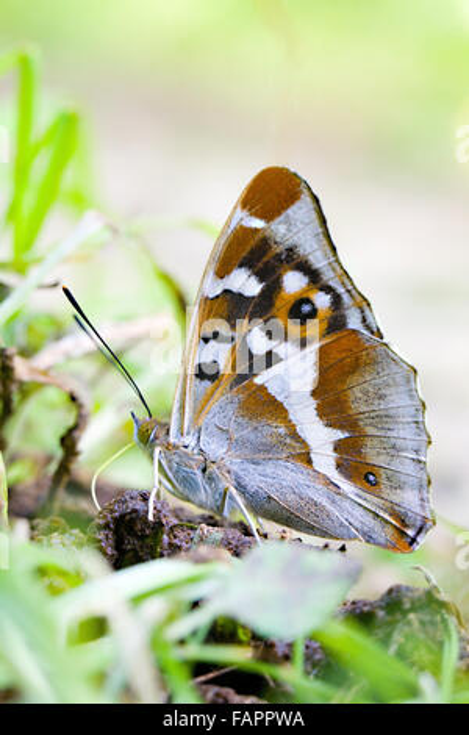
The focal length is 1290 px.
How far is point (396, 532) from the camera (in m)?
0.182
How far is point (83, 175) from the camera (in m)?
0.245
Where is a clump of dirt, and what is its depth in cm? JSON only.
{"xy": [160, 532], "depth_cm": 15.4}
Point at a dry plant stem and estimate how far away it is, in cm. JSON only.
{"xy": [71, 432], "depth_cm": 18.6}
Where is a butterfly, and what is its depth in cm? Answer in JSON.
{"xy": [294, 387], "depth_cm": 18.7}
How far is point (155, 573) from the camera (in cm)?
12.7
